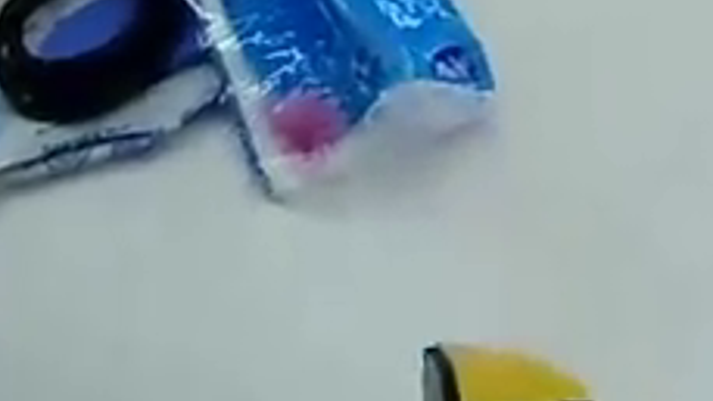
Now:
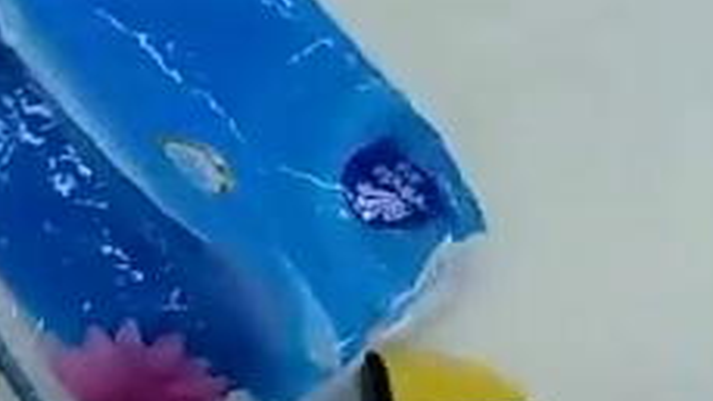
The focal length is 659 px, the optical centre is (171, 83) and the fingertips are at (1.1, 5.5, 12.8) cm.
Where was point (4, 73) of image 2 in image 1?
out of view
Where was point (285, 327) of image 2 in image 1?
[389, 104]
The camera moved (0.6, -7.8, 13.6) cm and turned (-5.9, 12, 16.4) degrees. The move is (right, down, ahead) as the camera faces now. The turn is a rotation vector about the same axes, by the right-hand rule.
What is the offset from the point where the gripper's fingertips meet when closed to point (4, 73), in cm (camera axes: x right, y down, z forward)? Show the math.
Match in image 1: out of view, so can't triangulate
Estimated depth ≈ 15.0 cm
Right of the camera = (x - centre x) · depth / focal length = (4 - 171) · 15.0 / 659 = -3.8 cm
Down from the camera = (y - centre y) · depth / focal length = (73 - 83) · 15.0 / 659 = -0.2 cm
From the fingertips = (right, down, depth) - fingertips = (-3.8, -0.2, 15.0) - (1.1, 5.5, 12.8) = (-4.9, -5.7, 2.2) cm
Is that point where the fingertips would close? no
